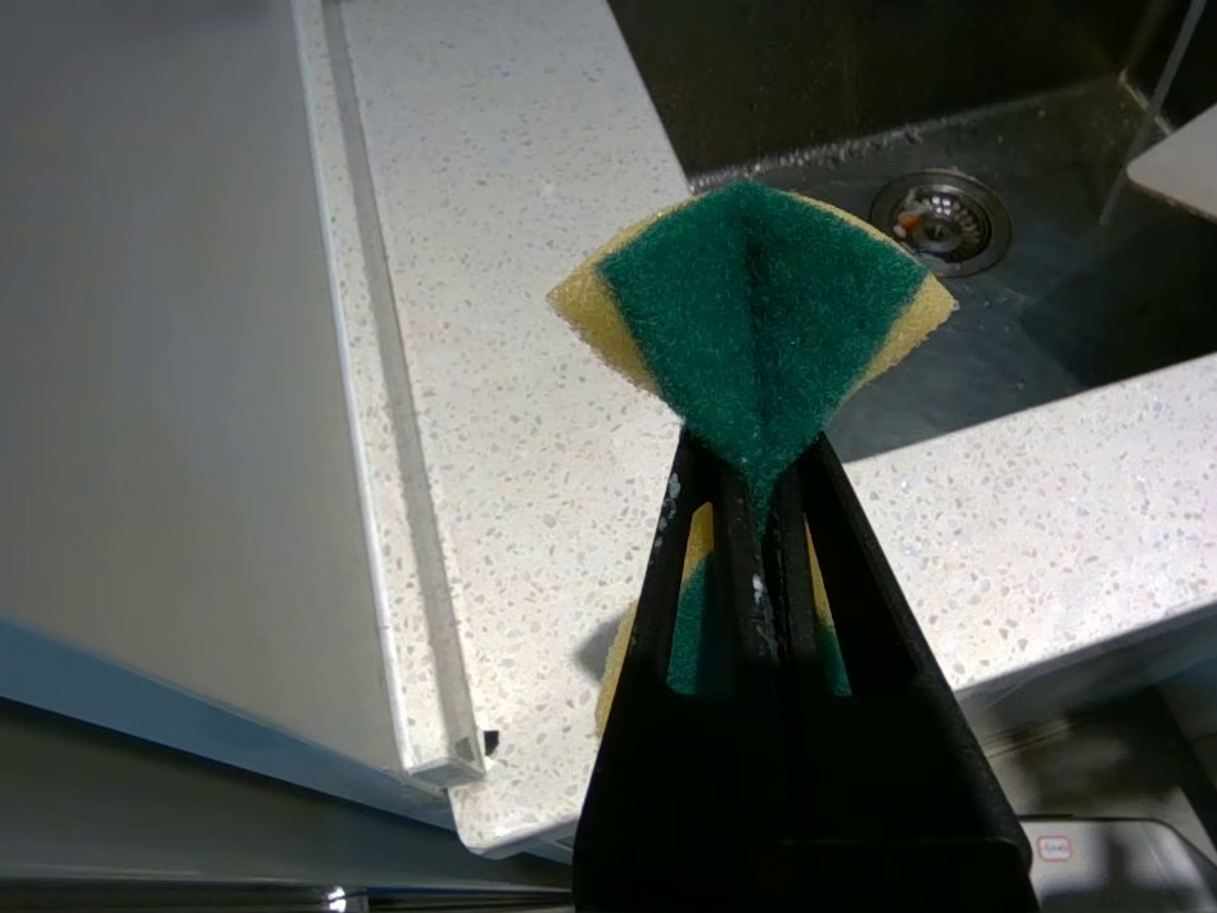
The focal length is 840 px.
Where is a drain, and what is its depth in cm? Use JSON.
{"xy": [936, 209], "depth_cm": 71.1}
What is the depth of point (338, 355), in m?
0.326
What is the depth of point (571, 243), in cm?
41.3
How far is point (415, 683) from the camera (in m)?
0.271
